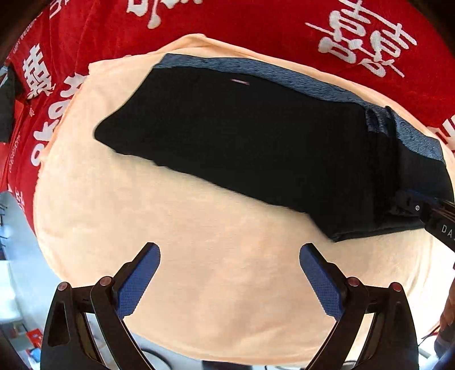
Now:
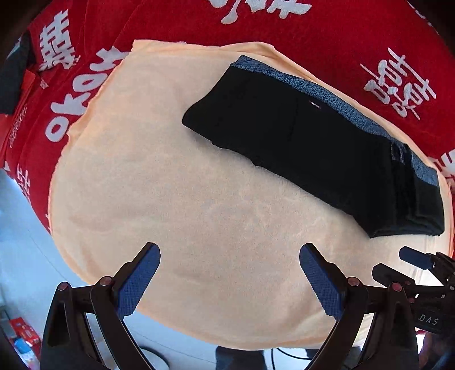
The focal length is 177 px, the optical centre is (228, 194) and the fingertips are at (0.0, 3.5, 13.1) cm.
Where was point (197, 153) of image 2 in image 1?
[115, 165]
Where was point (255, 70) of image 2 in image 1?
[173, 65]
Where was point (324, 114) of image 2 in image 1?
[256, 89]
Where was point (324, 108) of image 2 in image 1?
[254, 82]
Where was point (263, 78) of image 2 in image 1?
[183, 71]
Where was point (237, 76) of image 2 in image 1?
[156, 77]
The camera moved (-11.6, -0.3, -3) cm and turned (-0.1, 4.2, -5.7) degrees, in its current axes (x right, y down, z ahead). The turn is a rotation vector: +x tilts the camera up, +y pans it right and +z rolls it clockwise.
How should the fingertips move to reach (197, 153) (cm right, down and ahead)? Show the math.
Match in image 1: (115, 165)
Lens distortion: too large to triangulate
Depth ≈ 21.0 cm
Right of the camera = (x - centre x) * depth / focal length = (197 - 228) * 21.0 / 177 = -3.7 cm
Down from the camera = (y - centre y) * depth / focal length = (153 - 194) * 21.0 / 177 = -4.9 cm
From the fingertips = (right, down, depth) - fingertips = (-3.7, -4.9, 21.0) - (0.0, 3.5, 13.1) = (-3.7, -8.4, 7.9) cm
If I closed now, would that point be between the fingertips? no
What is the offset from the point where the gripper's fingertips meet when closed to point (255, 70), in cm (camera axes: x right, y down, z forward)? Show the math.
Match in image 1: (173, 65)
Lens distortion: too large to triangulate
Depth ≈ 22.0 cm
Right of the camera ≈ 4.2 cm
Down from the camera ≈ -18.9 cm
From the fingertips = (right, down, depth) - fingertips = (4.2, -18.9, 22.0) - (0.0, 3.5, 13.1) = (4.2, -22.4, 8.9) cm
If I closed now, would that point be between the fingertips? no
